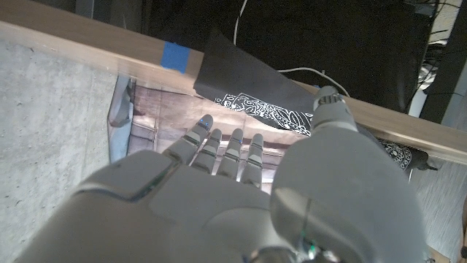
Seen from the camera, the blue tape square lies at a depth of 16 centimeters.
